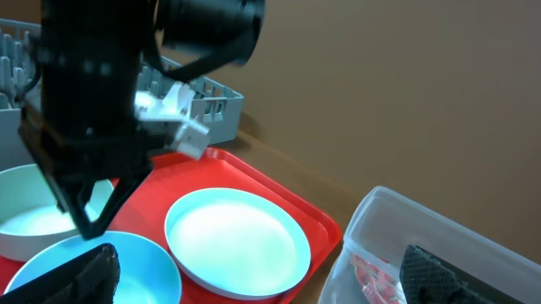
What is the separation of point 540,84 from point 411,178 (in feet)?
0.773

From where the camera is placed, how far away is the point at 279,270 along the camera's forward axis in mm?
354

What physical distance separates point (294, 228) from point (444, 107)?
1.129 feet

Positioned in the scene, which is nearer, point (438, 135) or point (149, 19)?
point (149, 19)

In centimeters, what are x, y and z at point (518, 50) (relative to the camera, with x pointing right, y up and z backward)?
(37.9, 15.6, -45.8)

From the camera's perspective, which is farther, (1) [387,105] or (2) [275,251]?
(1) [387,105]

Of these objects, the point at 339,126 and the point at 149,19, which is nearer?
the point at 149,19

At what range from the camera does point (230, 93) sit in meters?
0.667

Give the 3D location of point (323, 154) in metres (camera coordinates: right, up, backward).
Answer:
(0.115, -0.005, -0.651)

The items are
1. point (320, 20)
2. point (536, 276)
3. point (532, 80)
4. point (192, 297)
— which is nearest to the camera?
point (192, 297)

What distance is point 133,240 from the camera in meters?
0.268

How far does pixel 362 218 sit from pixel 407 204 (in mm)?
101

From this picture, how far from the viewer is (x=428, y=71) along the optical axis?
0.522m

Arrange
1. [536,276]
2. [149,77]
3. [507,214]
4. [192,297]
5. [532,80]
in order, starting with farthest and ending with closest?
1. [149,77]
2. [507,214]
3. [532,80]
4. [536,276]
5. [192,297]

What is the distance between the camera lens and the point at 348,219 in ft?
1.706

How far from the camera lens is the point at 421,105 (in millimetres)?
537

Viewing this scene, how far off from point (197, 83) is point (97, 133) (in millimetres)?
578

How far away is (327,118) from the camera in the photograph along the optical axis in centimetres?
62.9

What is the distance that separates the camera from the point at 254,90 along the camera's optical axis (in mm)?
706

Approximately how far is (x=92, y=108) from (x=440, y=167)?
0.560 metres

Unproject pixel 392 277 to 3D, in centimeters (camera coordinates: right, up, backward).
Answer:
(10.7, -11.0, -26.0)

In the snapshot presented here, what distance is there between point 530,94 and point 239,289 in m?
0.514

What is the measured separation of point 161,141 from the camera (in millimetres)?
197
